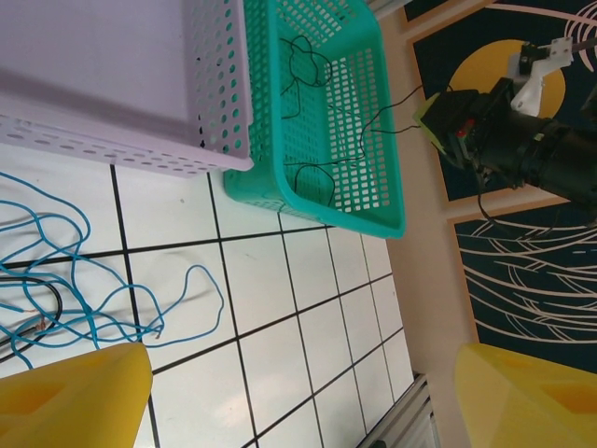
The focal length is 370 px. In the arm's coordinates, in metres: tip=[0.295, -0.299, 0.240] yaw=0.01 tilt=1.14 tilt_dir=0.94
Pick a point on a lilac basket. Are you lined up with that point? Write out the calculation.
Lilac basket: at (219, 84)
Going straight down, the gripper lands at: (5, 360)
Gap right in the picture ~ 0.095 m
Gap up in the picture ~ 0.243 m
Picture right, in the arm's axes = (cos(yaw), sin(yaw)) = (cos(0.01), sin(0.01)) = (1.000, 0.010)
Picture up, in the arm's axes = (-sin(yaw), cos(yaw)) = (-0.010, 1.000)
Move = gap right * picture right + gap up * picture up = 0.095 * (1.000, 0.010) + 0.243 * (-0.010, 1.000) = (0.093, 0.244) m
New position = tip + move = (0.295, -0.299) + (0.093, 0.244) = (0.388, -0.055) m
Length of the move = sqrt(0.093**2 + 0.244**2) = 0.261 m
Lined up (within 0.02 m)? 0.261 >= 0.02, so no
